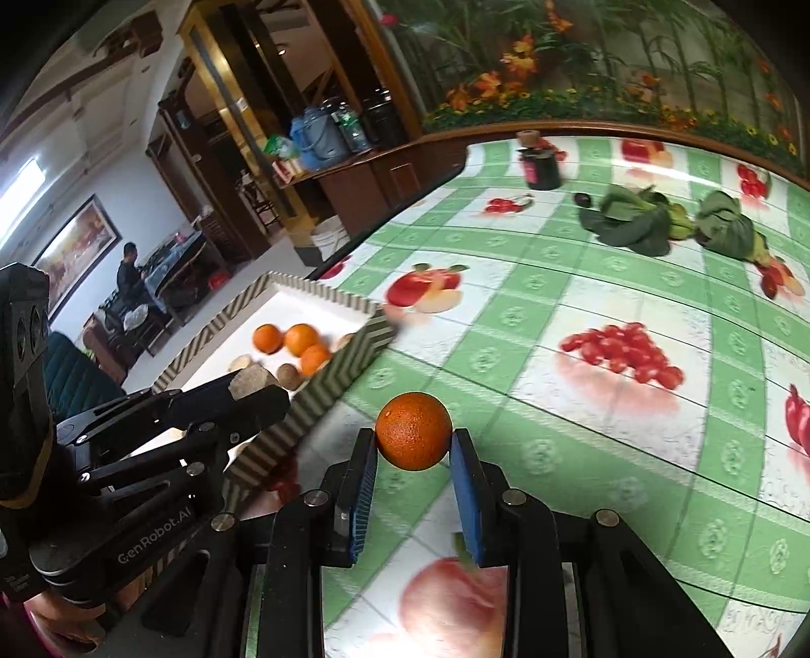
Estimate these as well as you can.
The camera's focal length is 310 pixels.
> If the wrist turned the camera toward the red fruit at (671, 378), would it be turning left or right?
A) right B) left
A
> If you numbered the orange at (414, 425) and the red fruit at (671, 378) from right to left, which would get number 1: the red fruit at (671, 378) or the orange at (414, 425)?
A) the orange B) the red fruit
B
